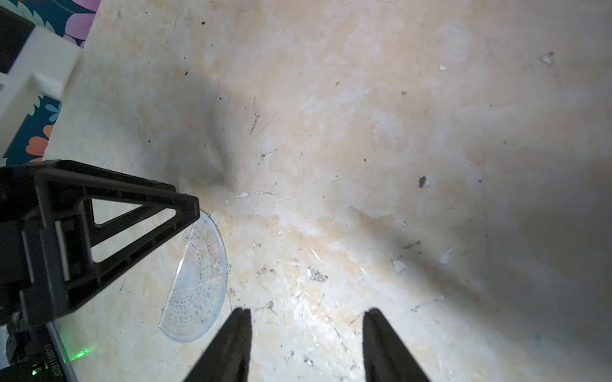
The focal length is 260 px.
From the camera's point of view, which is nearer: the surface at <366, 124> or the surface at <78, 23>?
surface at <366, 124>
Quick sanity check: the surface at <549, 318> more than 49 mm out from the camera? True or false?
true
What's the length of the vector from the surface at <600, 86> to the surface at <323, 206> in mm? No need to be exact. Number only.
144
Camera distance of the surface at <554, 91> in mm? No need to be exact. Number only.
123
